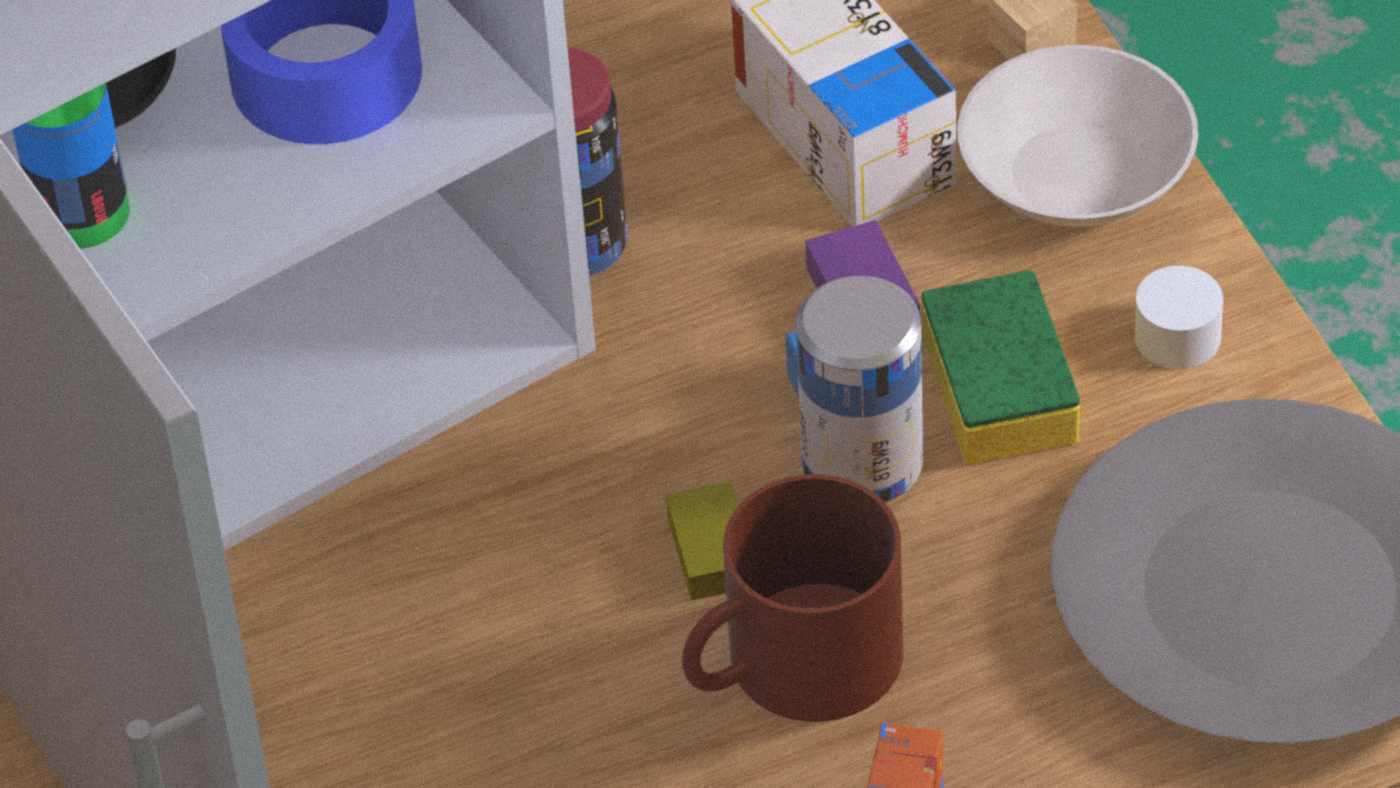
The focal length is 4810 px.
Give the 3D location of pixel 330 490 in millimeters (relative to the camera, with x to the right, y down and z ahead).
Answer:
(-202, 53, 2632)

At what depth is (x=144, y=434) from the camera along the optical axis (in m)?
1.962

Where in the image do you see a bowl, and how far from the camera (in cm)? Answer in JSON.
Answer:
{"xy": [1077, 134], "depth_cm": 277.8}

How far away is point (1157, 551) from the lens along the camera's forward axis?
8.449 feet

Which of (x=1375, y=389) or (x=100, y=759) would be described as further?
(x=1375, y=389)

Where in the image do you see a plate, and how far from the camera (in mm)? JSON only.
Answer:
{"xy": [1242, 569], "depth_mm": 2565}

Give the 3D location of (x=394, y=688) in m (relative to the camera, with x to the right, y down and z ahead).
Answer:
(-0.162, 0.156, 2.544)

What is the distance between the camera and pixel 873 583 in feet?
8.365

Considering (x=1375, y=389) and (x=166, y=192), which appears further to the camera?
(x=1375, y=389)

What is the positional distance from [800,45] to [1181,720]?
48.5 cm

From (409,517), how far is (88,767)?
0.277 meters

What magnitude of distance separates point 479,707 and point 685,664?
12.5 centimetres

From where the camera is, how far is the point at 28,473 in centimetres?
222.0

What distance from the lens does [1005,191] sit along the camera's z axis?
274.0 centimetres

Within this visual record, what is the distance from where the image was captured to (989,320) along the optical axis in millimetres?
2643

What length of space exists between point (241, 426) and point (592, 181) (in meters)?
0.237

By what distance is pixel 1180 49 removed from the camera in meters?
4.080

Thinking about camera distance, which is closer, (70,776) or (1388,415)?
(70,776)

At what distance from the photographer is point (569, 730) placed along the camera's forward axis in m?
2.520
